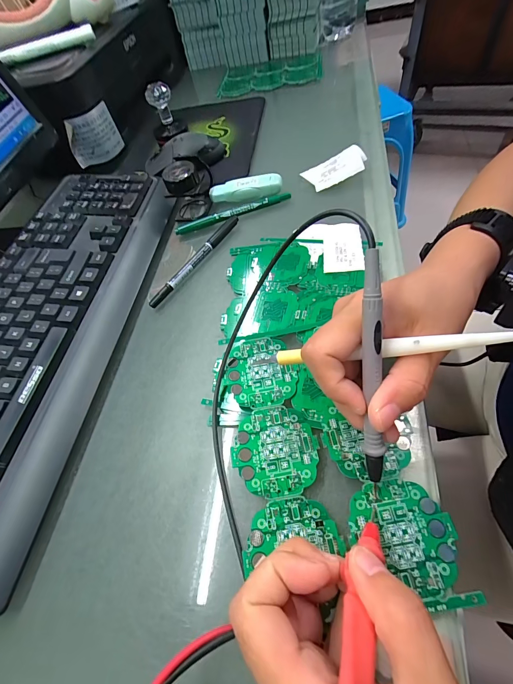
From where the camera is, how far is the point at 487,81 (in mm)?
1316

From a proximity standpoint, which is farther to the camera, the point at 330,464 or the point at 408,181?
the point at 408,181

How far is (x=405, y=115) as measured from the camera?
983mm

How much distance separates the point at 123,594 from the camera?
0.188 metres

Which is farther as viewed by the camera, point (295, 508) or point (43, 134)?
point (43, 134)

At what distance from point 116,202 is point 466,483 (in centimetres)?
55.5

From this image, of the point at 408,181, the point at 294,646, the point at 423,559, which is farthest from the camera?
the point at 408,181

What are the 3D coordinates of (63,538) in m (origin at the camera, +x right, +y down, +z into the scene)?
(-0.131, 0.134, 0.212)

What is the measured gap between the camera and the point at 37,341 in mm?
272

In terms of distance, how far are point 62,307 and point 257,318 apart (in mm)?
182

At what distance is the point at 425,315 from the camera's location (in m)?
0.170

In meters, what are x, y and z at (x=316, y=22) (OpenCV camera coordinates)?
(0.110, -0.585, 0.570)

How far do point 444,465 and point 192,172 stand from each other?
482 millimetres

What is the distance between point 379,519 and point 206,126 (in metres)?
0.588

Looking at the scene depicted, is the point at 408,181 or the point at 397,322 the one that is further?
the point at 408,181

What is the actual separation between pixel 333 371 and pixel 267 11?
74.9 centimetres

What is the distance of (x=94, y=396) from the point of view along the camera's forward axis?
10.43 inches

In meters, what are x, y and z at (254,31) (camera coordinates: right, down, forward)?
(-0.003, -0.586, 0.587)

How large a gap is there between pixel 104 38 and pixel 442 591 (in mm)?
725

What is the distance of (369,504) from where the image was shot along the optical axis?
7.32 inches

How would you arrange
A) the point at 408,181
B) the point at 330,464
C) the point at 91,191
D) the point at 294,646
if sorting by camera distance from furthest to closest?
1. the point at 408,181
2. the point at 91,191
3. the point at 330,464
4. the point at 294,646

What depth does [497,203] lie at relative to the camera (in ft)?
0.818

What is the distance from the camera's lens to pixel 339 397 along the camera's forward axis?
167mm
